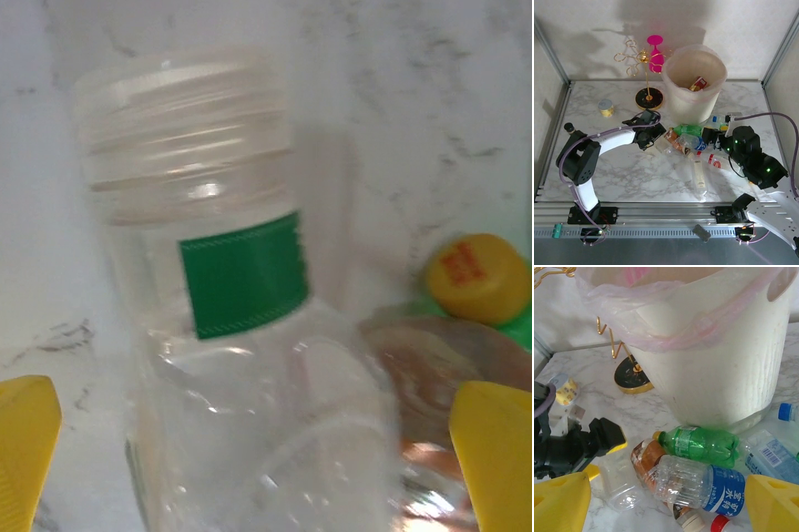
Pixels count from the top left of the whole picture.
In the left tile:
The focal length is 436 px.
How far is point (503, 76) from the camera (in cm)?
14.9
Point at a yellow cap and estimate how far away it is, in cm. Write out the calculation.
Location: (478, 277)
Edges: (445, 245), (516, 315)
Apparent size = √((516 − 445)² + (315 − 245)²) = 100 px
Real size ≈ 3.2 cm
Depth = focal length × real size ÷ apparent size = 436 × 3.2 ÷ 100 = 14.0 cm
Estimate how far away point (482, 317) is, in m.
0.138
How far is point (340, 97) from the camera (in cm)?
12.4
